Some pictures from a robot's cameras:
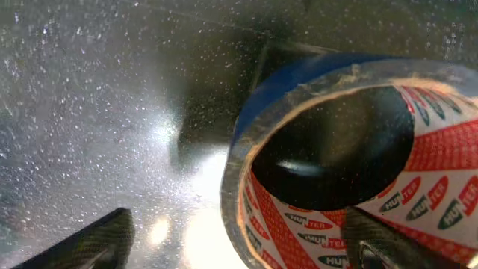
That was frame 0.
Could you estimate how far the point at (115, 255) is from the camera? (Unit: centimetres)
6.6 cm

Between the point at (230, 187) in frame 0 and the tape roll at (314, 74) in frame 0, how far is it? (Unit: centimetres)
3.8 cm

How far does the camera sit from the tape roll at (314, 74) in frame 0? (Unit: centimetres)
6.1 cm

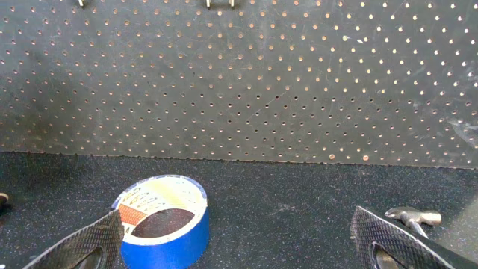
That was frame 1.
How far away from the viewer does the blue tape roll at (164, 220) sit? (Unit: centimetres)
28.3 cm

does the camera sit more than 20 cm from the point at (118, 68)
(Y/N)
Y

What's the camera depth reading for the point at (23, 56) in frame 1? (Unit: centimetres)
32.5 cm

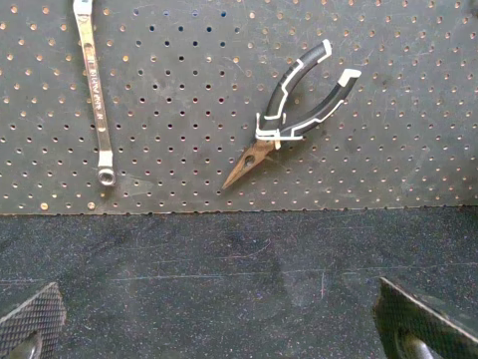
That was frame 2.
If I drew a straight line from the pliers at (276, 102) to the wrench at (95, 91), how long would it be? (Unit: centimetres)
16.7 cm

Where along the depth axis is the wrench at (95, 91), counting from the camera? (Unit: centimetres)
28.6 cm

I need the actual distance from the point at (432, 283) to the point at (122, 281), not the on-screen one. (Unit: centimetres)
28.4 cm

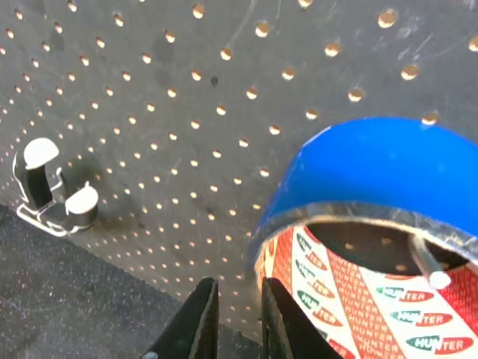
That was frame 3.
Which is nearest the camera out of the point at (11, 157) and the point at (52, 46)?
The point at (52, 46)

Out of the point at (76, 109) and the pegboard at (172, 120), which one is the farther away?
The point at (76, 109)

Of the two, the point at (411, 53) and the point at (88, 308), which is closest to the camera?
The point at (411, 53)

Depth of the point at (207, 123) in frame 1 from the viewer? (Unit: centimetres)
35.6 cm

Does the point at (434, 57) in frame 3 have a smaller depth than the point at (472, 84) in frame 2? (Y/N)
Y

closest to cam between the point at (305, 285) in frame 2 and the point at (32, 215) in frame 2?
The point at (305, 285) in frame 2

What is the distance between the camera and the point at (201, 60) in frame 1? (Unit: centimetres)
31.8 cm

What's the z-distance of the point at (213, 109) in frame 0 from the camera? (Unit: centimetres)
11.8 cm

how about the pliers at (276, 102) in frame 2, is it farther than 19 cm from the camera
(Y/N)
Y

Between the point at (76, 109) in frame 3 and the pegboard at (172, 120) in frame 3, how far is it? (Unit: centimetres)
6.9 cm

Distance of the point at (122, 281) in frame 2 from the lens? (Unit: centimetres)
28.0 cm

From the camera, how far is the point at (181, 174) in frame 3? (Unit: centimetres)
19.1 cm

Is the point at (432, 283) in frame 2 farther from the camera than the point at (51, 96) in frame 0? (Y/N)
Y

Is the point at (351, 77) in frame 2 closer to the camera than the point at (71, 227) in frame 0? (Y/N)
N

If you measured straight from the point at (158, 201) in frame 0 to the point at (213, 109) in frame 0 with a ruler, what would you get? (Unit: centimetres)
6.4 cm

